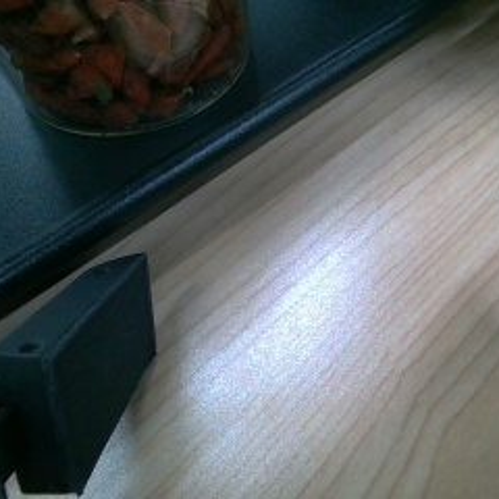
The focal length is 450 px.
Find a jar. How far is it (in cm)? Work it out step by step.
Position in the image: (117, 67)
Endpoints: (1, 67), (242, 67)
Span in the image = 242 − 1 = 241 px
True span ≈ 5.6 cm
Depth = focal length × true span / span in the image = 450 × 5.6 / 241 = 10.5 cm
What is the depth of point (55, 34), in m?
0.091
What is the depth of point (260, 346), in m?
0.101
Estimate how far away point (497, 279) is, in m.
0.108
